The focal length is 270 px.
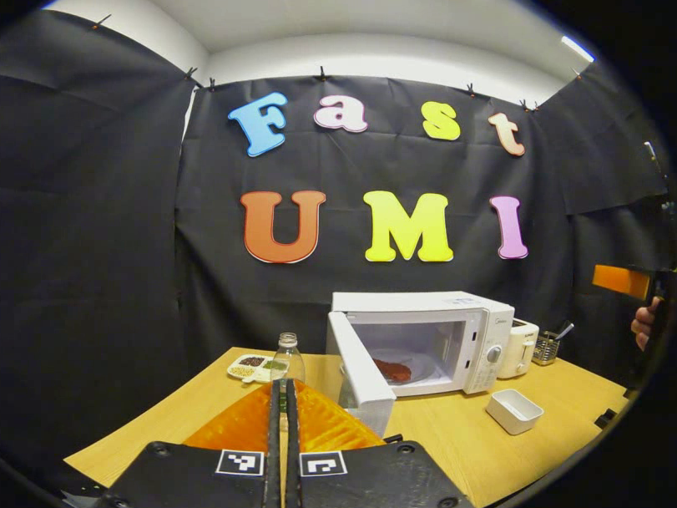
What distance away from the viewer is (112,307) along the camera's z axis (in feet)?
1.864

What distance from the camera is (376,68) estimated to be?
1056 mm

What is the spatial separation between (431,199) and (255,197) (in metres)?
0.679

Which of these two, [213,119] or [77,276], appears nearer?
[77,276]

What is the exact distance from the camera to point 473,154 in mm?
1015

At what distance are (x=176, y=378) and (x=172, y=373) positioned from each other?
0.115ft

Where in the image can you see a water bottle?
[285, 359]

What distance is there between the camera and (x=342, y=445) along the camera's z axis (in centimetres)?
7.2

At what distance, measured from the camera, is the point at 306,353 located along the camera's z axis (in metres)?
0.909

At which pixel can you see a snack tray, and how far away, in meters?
(248, 367), 0.612 meters

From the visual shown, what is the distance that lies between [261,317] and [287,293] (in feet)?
0.460

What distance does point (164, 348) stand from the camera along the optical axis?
0.745 metres

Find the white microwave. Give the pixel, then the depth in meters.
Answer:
(428, 307), 0.536 meters

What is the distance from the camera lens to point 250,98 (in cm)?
97.1

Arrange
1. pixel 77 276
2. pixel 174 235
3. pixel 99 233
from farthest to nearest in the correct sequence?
1. pixel 174 235
2. pixel 99 233
3. pixel 77 276

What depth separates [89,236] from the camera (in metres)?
0.507

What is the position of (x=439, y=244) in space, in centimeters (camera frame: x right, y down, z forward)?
(38.8, -4.3, 96.9)

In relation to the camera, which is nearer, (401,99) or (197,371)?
(197,371)

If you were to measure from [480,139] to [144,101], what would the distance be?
1.428 meters

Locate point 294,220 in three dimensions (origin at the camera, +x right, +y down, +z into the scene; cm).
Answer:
(-15.9, -14.1, 95.5)
